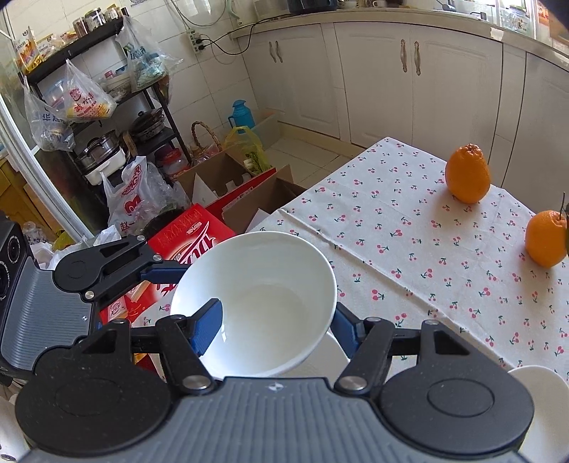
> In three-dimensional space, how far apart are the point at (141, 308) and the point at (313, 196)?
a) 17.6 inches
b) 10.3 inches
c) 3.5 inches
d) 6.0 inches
a
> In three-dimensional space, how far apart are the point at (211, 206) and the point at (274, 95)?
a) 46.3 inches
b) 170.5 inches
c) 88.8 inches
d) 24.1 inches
a
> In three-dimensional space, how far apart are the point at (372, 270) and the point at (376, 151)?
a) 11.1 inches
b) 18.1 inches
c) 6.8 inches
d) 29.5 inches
a
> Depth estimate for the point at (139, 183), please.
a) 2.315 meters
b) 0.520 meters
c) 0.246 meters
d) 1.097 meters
d
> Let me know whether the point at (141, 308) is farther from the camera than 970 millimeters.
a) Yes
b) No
b
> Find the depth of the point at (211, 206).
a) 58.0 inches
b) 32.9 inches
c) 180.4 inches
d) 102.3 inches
b
